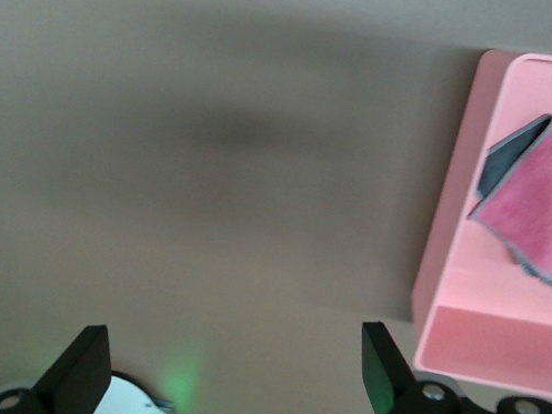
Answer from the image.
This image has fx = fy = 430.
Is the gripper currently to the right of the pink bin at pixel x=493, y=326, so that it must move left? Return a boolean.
false
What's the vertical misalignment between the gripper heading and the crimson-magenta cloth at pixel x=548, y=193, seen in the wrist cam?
Shift 0.9 cm up to line up.
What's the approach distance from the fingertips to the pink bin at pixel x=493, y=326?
31.3 cm more.
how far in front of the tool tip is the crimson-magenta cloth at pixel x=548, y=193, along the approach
About 26.3 cm along the axis.
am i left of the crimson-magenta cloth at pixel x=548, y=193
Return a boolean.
true
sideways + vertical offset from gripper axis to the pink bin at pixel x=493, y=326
You'd move 27.8 cm right and 15.6 cm down.
